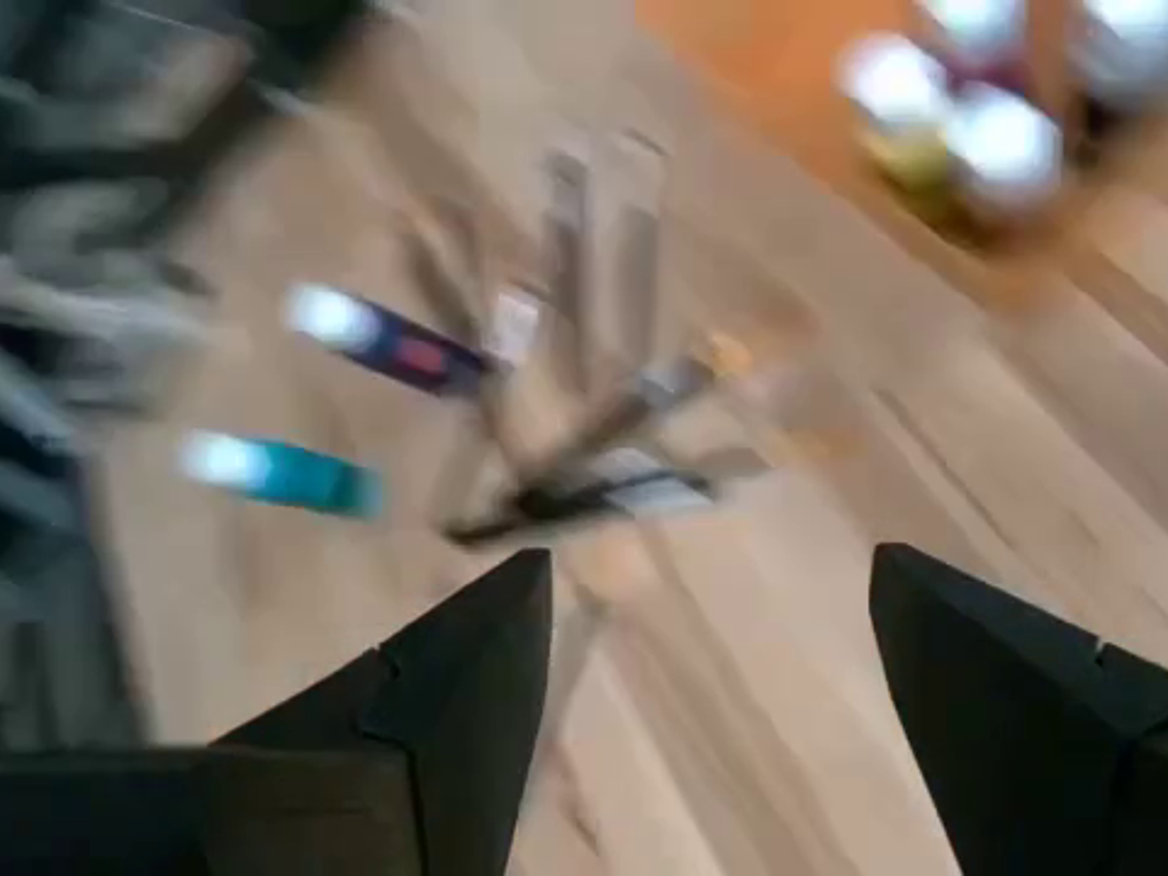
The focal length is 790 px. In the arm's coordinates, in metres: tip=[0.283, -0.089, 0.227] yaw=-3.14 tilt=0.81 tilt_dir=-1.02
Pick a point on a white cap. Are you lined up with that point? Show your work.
White cap: at (329, 315)
Where the gripper would land if lowered vertically: (972, 647)
Gap right in the picture ≈ -0.263 m
Gap up in the picture ≈ 0.156 m
Picture right, in the arm's axes = (cos(yaw), sin(yaw)) = (cos(-3.14), sin(-3.14)) = (-1.000, -0.002)
Picture up, in the arm's axes = (-sin(yaw), cos(yaw)) = (0.002, -1.000)
Move = gap right * picture right + gap up * picture up = -0.263 * (-1.000, -0.002) + 0.156 * (0.002, -1.000) = (0.263, -0.155) m
Goal = tip + move = (0.283, -0.089) + (0.263, -0.155) = (0.546, -0.244) m
Length of the move = sqrt(0.263^2 + (-0.155)^2) = 0.305 m
Lined up (within 0.02 m)? 0.305 >= 0.02, so no
